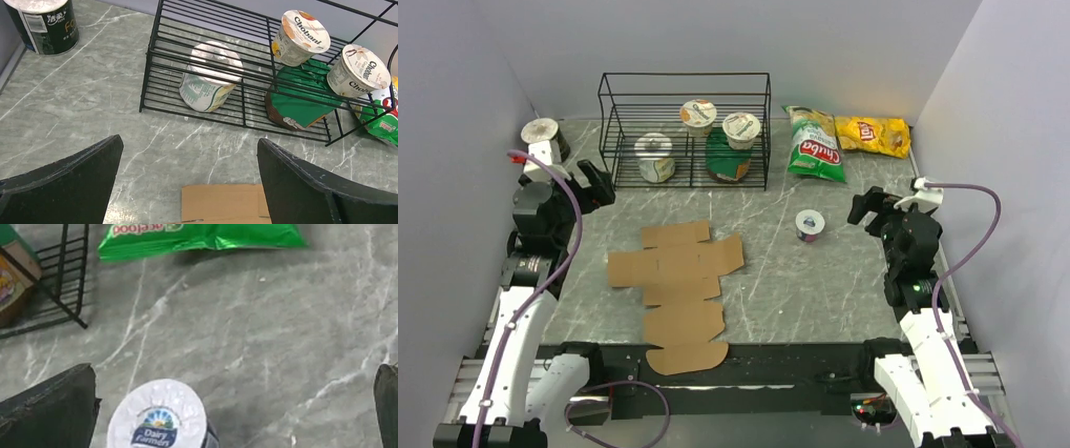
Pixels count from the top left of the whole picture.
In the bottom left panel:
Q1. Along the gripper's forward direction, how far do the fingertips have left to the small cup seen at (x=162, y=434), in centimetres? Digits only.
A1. 7

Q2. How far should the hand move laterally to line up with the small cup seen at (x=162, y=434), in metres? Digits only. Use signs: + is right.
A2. -0.06

